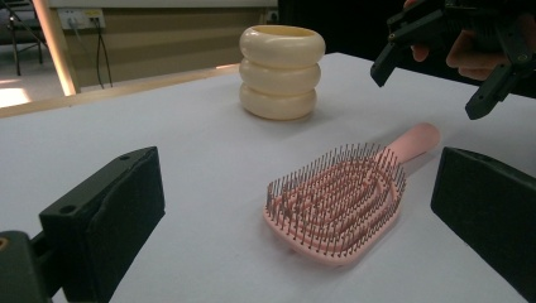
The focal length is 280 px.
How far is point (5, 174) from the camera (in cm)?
23.0
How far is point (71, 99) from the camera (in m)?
0.417
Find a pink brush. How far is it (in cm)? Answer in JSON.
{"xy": [331, 210], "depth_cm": 19.8}
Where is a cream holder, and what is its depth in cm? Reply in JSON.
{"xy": [282, 48], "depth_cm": 29.5}
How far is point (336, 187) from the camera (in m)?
0.221
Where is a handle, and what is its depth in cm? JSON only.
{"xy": [417, 140], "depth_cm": 27.2}
